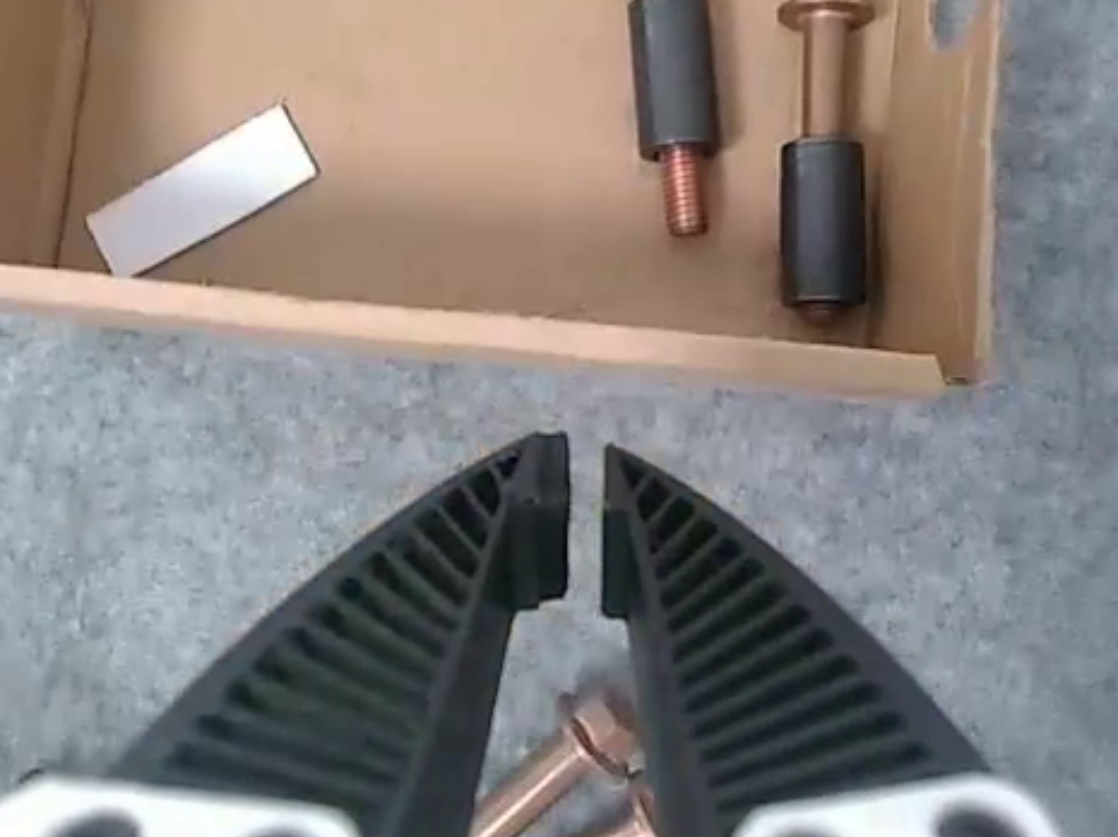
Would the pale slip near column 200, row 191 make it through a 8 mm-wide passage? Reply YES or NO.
NO
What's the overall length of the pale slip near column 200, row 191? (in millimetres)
About 51 mm
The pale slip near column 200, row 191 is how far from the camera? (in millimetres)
About 241 mm
